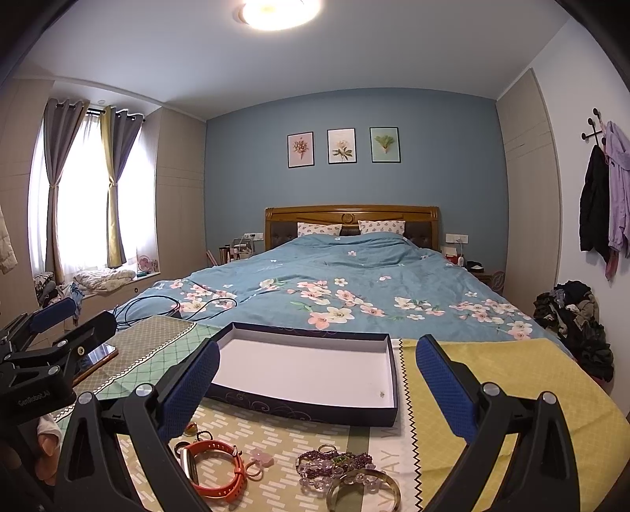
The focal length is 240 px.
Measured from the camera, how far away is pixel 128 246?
2.094 metres

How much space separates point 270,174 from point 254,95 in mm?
1019

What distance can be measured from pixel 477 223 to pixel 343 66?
206.6 centimetres

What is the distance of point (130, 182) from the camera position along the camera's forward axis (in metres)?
1.976

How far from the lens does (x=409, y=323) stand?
2.180 feet

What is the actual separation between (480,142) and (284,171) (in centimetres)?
222.1

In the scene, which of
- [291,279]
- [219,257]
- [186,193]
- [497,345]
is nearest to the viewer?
[497,345]

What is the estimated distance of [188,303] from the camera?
2.965 ft

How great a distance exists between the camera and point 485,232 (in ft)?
6.808

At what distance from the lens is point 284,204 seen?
2.591 m

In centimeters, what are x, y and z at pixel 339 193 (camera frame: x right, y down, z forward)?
(23.7, -82.6, 241.1)

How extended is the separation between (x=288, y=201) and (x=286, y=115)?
106.2 centimetres

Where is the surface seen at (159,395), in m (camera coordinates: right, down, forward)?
(-0.054, 0.042, 0.062)

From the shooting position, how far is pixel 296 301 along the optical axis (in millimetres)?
767

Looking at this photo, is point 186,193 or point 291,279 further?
point 186,193

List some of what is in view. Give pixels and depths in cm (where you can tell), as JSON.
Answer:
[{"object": "bare yellow cloth", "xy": [512, 378], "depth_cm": 25.2}, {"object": "gold bangle", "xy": [364, 492]}]

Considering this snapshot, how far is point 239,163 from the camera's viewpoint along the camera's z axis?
2.633 meters

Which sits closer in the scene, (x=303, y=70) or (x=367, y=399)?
(x=367, y=399)
